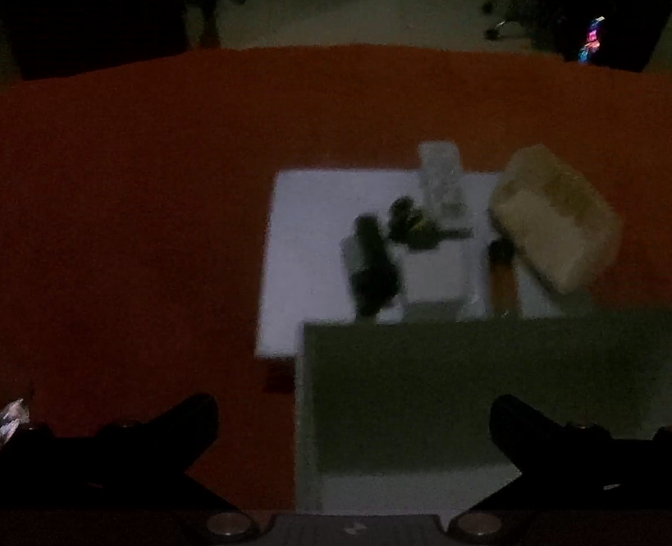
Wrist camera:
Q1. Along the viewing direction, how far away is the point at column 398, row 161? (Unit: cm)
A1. 56.4 cm

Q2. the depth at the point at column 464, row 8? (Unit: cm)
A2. 191.5 cm

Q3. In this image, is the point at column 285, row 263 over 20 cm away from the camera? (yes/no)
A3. yes

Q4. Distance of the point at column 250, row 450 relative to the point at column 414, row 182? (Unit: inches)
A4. 13.7 in

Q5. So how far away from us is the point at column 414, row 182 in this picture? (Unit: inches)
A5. 19.7 in

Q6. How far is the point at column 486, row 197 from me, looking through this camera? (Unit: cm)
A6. 48.6 cm

